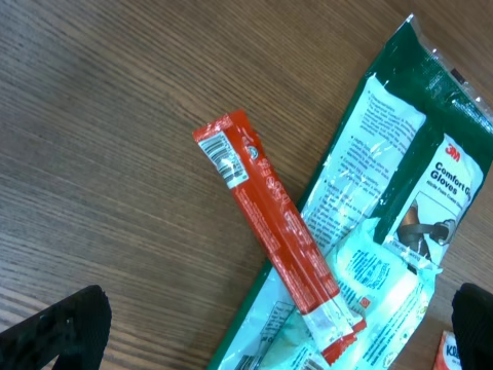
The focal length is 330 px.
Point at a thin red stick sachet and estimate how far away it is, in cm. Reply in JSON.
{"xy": [226, 139], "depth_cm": 19.0}
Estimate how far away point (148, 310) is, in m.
0.192
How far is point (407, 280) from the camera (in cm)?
20.3
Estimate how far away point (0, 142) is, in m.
0.158
